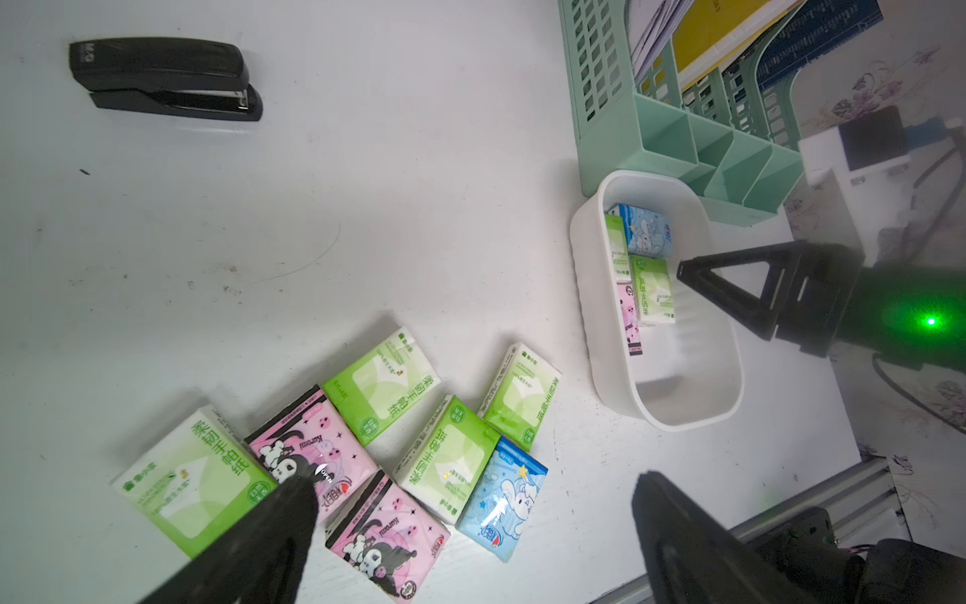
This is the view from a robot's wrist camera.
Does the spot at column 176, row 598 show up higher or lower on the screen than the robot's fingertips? The spot at column 176, row 598 is lower in the image.
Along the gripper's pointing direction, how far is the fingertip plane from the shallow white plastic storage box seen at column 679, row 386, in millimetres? Estimated 240 millimetres.
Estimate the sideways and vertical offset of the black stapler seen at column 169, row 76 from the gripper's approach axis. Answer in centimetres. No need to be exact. To line the gripper up with the black stapler seen at column 169, row 76 in its own frame, it should move 22 centimetres to the left and 11 centimetres up.
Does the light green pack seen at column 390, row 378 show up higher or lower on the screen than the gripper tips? The light green pack seen at column 390, row 378 is higher in the shot.
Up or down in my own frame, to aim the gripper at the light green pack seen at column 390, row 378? In the gripper's frame, pointing straight at the light green pack seen at column 390, row 378 requires the gripper to move down.
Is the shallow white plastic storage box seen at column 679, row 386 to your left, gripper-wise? nope
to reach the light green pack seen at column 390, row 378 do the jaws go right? nope
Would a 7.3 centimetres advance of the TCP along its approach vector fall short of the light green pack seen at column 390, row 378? yep
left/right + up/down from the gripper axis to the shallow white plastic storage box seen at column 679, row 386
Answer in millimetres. Shift 233 millimetres to the right and 172 millimetres down.
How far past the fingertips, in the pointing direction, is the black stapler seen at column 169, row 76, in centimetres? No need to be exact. I'd say 22 centimetres.
